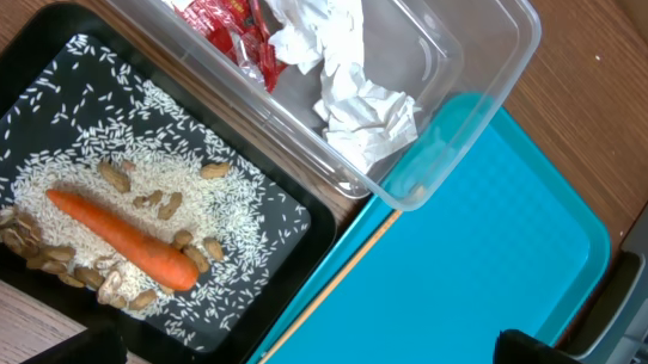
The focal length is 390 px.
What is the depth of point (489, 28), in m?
0.318
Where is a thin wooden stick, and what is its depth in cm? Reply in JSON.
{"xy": [392, 218], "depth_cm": 38.9}
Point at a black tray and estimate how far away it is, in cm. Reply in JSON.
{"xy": [62, 20], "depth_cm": 28.1}
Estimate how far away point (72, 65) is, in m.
0.295
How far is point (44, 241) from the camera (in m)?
0.300
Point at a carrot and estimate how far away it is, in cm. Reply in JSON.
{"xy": [160, 260], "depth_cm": 30.7}
